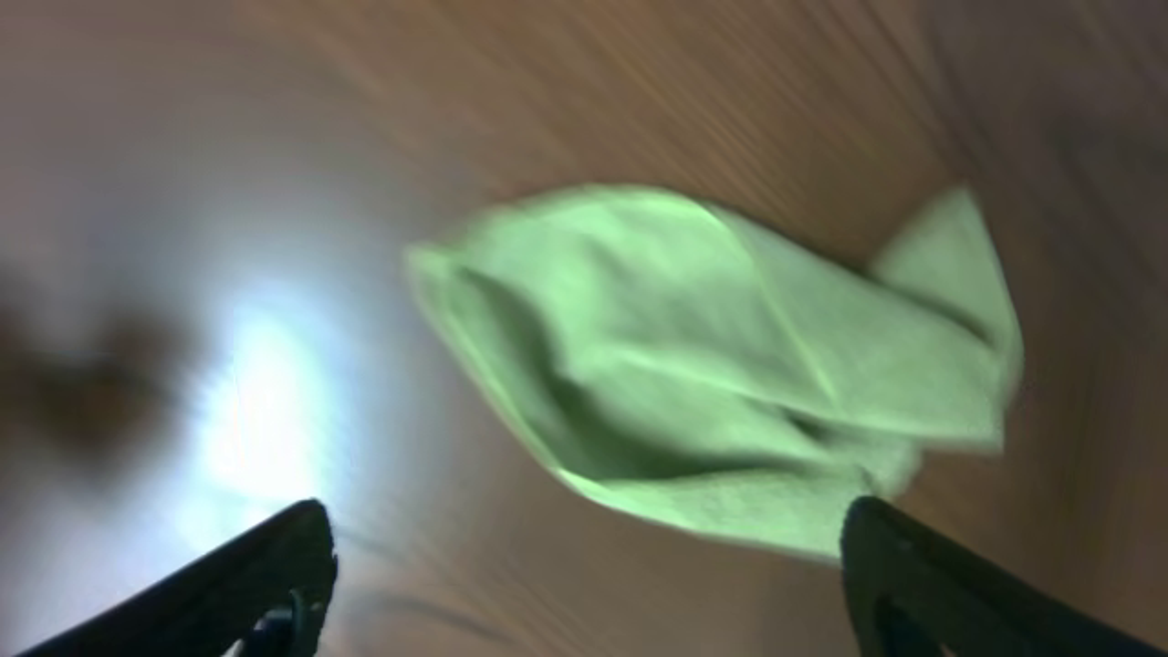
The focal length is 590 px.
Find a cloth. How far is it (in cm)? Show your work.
Position in the image: (727, 380)
Edge pixels: (466, 367), (1015, 377)
Span in pixels = √((1015 - 466)² + (377 - 367)²) = 549 px
True span ≈ 31.3 cm
Depth = focal length · true span / span in pixels = 590 · 31.3 / 549 = 33.6 cm
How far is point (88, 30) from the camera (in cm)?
28.6
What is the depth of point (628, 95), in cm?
30.5
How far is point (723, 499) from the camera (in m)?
0.337
